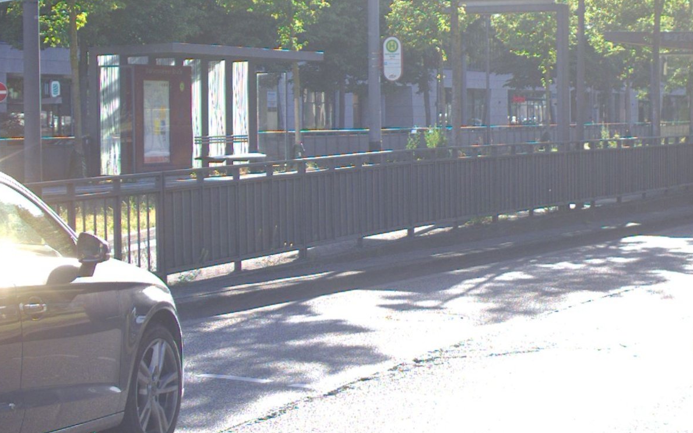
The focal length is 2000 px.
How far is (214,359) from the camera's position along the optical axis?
1304 cm

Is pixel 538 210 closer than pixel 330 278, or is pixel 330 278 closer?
pixel 330 278

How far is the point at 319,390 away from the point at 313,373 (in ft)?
2.24

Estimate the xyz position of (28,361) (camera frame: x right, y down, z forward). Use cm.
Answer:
(-123, 56, 779)

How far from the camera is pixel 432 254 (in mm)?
20926

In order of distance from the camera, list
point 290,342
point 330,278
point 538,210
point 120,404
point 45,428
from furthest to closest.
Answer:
point 538,210 > point 330,278 > point 290,342 > point 120,404 > point 45,428

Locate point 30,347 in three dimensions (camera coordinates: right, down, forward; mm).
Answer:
(-1232, 507, 7816)

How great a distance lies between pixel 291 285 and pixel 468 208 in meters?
6.28

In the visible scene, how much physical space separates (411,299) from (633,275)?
400cm

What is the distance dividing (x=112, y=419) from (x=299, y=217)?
402 inches

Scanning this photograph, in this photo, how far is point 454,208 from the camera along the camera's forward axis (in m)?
22.5

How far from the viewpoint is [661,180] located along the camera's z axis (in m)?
30.9

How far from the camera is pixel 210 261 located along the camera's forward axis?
1718cm

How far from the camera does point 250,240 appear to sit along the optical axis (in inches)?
707

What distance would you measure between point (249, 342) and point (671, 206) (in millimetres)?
17638

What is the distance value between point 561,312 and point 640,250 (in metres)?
8.02

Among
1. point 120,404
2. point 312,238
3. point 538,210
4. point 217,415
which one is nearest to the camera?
point 120,404

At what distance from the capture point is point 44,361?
26.1 ft

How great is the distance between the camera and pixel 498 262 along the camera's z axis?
2171 cm

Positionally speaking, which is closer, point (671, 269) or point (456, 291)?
point (456, 291)

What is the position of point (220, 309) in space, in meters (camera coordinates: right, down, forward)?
(-1.00, 0.73, 15.86)

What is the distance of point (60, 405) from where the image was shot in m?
8.16

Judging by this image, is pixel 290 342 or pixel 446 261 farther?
pixel 446 261
